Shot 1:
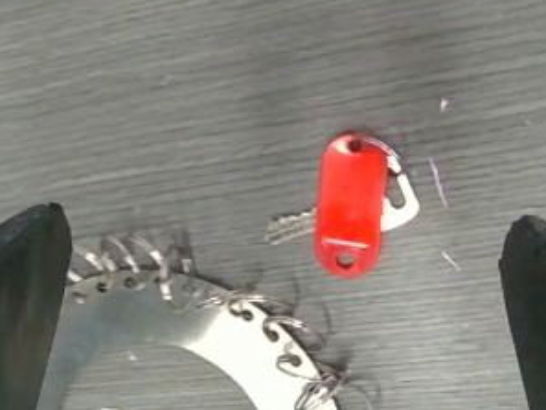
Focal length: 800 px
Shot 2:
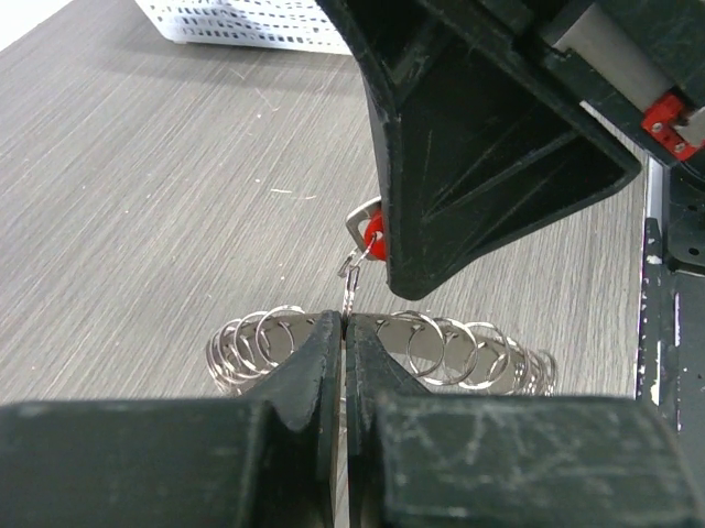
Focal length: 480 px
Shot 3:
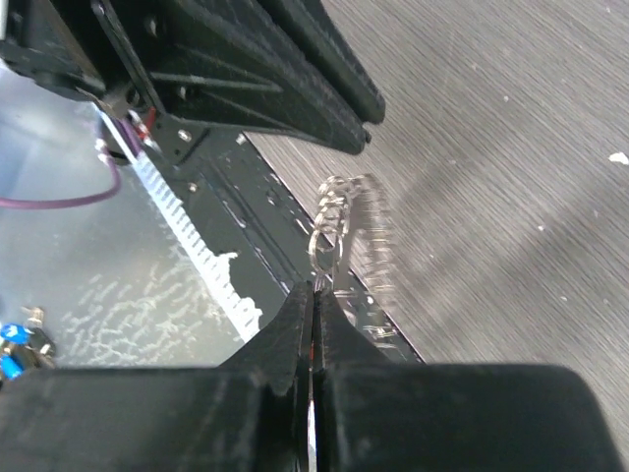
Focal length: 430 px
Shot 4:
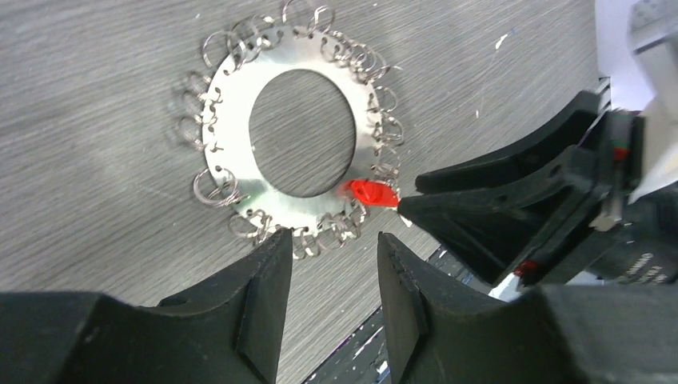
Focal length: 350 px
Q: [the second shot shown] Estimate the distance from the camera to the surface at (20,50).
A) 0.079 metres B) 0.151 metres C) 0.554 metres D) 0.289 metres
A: C)
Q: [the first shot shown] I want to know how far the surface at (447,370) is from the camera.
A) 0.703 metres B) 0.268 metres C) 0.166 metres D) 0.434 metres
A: B)
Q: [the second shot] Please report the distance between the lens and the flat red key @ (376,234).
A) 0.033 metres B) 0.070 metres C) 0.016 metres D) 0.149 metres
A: D)
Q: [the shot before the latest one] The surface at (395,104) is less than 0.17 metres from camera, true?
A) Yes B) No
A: B)
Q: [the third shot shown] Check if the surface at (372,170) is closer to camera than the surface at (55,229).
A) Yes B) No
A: A)
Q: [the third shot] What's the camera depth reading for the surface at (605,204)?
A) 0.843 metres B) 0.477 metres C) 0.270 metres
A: C)
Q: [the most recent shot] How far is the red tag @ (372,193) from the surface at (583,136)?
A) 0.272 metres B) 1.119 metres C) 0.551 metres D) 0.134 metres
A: D)
